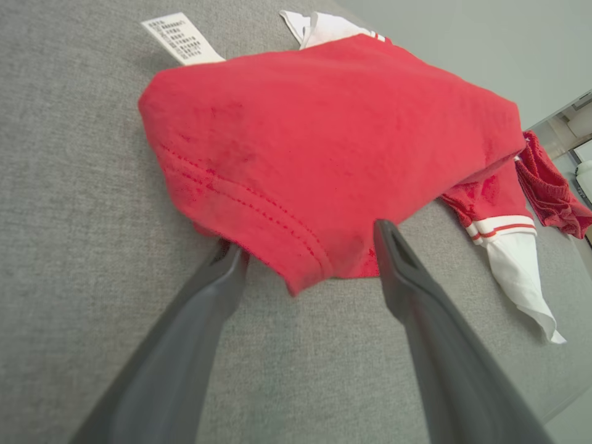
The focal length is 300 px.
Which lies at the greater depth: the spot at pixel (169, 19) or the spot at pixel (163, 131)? The spot at pixel (169, 19).
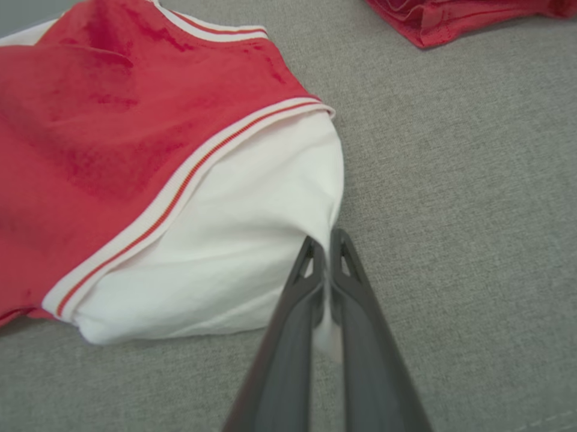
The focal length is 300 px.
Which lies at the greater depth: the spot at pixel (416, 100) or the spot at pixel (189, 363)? The spot at pixel (416, 100).
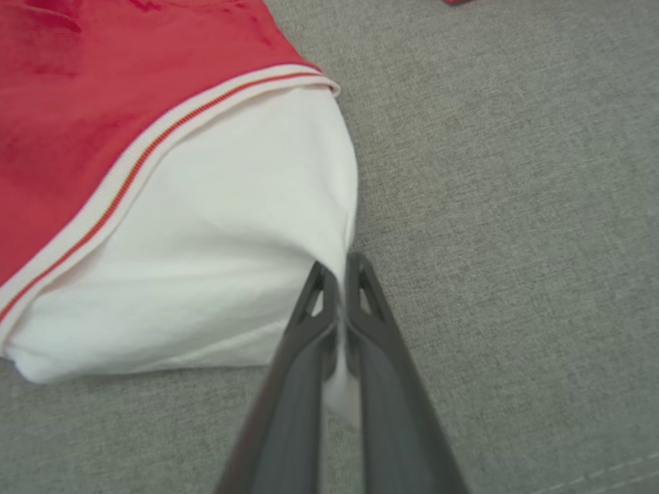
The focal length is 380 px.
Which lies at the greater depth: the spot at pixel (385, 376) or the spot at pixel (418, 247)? The spot at pixel (418, 247).
